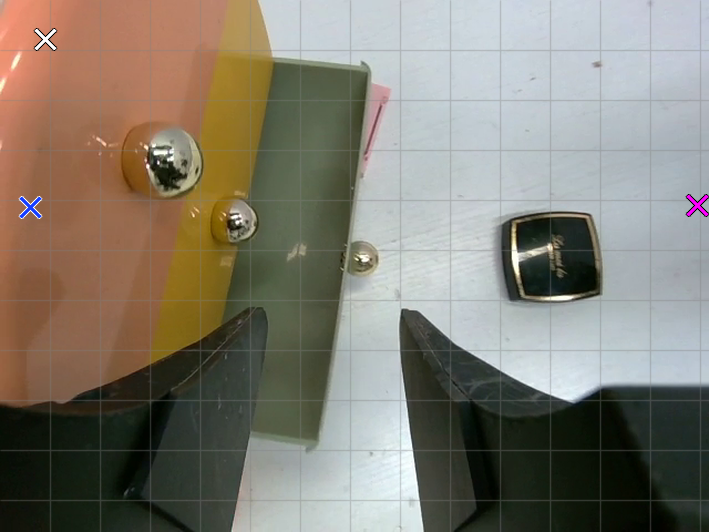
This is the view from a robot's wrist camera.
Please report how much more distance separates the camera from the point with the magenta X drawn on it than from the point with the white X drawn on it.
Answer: 9.8 inches
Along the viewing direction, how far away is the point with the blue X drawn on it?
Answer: 3.7 inches
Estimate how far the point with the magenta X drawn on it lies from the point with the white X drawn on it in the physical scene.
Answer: 16.7 inches
